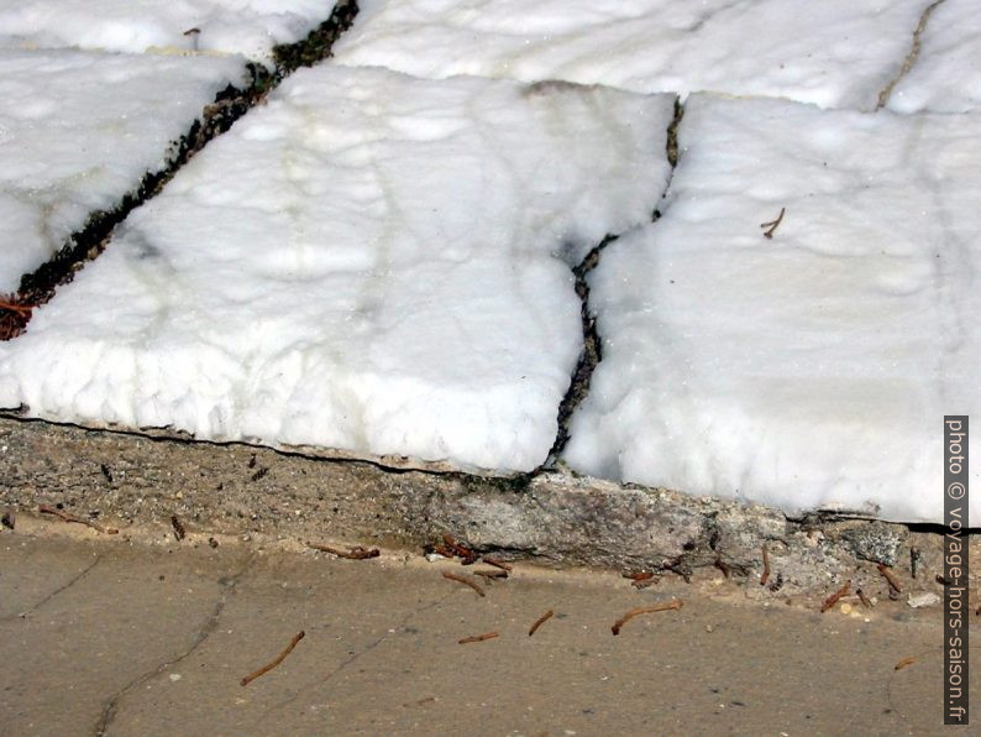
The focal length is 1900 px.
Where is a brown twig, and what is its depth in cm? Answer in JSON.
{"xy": [75, 519], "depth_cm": 104.0}
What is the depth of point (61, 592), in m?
1.00
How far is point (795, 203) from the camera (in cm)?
110.4
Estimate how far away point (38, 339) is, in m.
1.03
